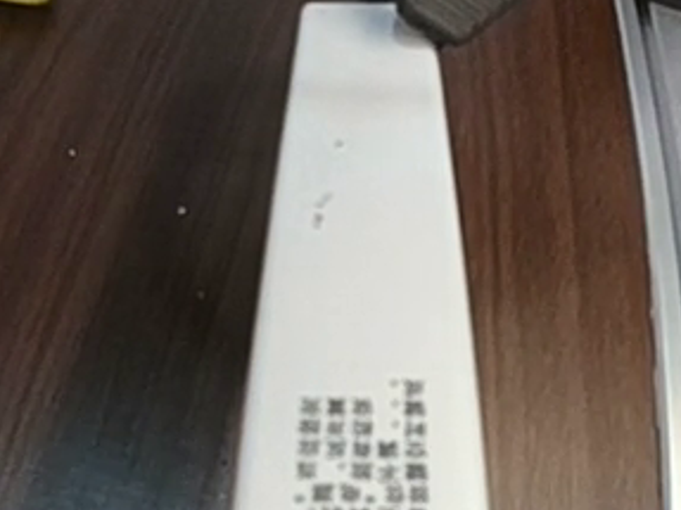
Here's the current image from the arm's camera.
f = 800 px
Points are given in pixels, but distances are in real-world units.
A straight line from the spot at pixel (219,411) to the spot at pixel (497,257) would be 10.1 centimeters long.
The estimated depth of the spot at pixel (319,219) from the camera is 12.1 centimeters.
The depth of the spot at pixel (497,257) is 24.9 centimeters.
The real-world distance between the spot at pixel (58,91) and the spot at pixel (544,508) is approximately 20.3 centimeters.
